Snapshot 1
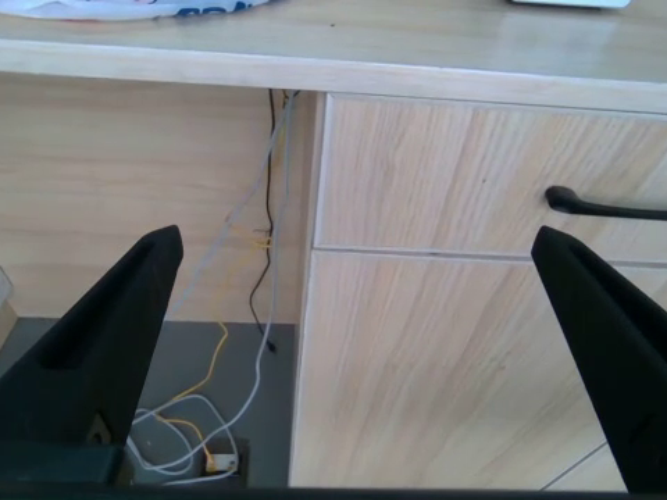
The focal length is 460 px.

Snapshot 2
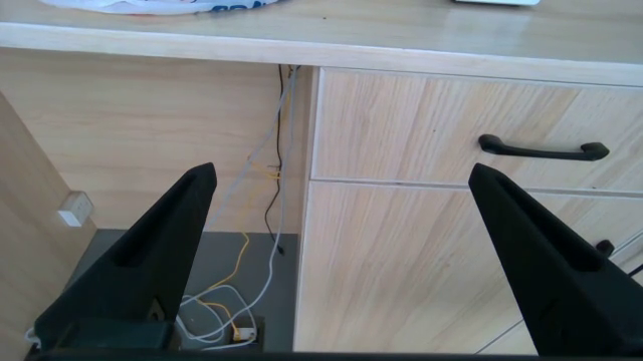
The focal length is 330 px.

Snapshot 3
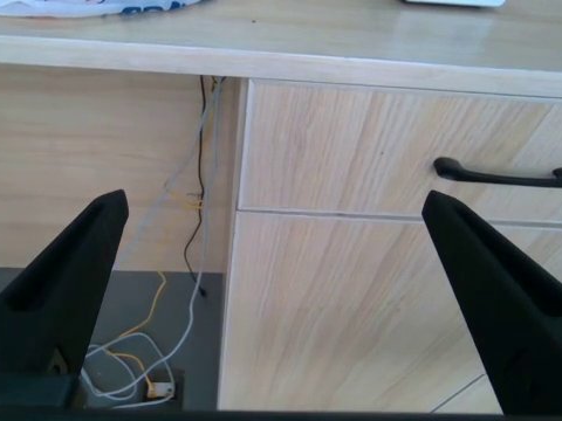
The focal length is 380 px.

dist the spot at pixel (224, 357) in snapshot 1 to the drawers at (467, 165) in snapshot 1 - 1013 mm
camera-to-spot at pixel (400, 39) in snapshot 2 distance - 266 mm
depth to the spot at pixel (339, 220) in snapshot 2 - 396 mm
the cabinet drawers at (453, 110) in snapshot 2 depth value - 284 mm
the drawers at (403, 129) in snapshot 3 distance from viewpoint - 292 mm
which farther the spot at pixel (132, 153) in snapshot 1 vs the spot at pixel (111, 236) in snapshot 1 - the spot at pixel (111, 236) in snapshot 1
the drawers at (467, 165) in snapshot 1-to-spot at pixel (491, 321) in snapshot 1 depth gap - 127 mm
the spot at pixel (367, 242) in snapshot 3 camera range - 388 mm
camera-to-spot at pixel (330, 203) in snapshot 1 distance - 311 mm
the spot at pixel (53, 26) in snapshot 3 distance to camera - 241 mm
